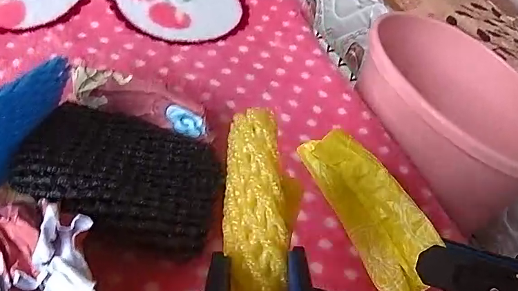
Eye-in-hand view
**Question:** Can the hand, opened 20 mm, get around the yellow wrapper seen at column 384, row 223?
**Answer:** nope

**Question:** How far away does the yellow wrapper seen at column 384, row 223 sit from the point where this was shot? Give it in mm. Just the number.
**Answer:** 188

